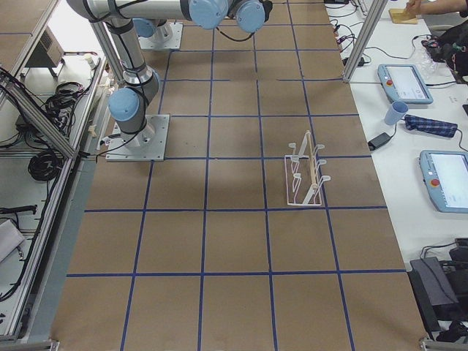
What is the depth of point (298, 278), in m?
0.935
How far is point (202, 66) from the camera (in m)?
1.478
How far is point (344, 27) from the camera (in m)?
1.756
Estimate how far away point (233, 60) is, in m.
1.503
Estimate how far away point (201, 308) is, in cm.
89.6
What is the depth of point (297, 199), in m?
1.081
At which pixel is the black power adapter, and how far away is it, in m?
(374, 142), 1.286 m
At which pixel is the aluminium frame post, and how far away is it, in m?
(374, 16), 1.106 m
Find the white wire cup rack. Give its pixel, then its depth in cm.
(303, 180), 111.8 cm
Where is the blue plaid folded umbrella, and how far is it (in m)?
(412, 122), 1.331 m
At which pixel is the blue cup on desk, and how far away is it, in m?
(397, 110), 1.304 m
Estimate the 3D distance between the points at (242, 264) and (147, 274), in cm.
33.7
